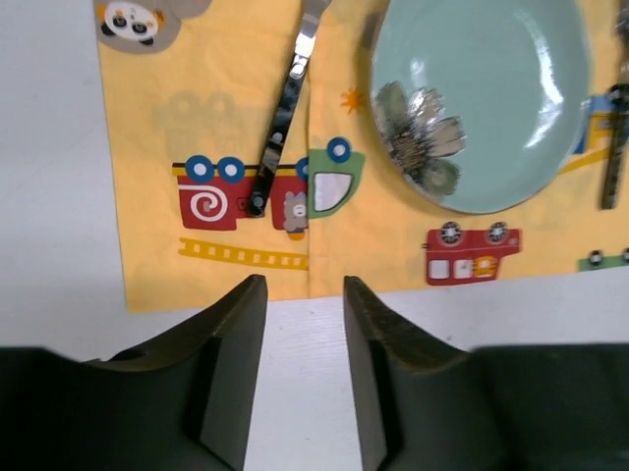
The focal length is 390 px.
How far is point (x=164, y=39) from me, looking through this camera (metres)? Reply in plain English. The camera is separated from point (x=164, y=39) by 0.237 metres.
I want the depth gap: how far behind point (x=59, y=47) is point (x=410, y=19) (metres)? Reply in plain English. Relative to point (x=59, y=47), point (x=410, y=19) is further back by 0.043 metres.
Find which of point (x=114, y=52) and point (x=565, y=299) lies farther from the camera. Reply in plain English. Of point (x=114, y=52) and point (x=565, y=299), the one farther from the camera is point (x=565, y=299).
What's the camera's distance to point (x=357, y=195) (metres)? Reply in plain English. Along the camera's viewing axis, point (x=357, y=195) is 0.293 metres out.
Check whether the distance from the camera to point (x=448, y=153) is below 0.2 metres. no
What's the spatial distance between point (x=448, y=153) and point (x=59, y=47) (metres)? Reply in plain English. Measured in 3D, the distance from point (x=448, y=153) to point (x=59, y=47) is 0.270 metres.
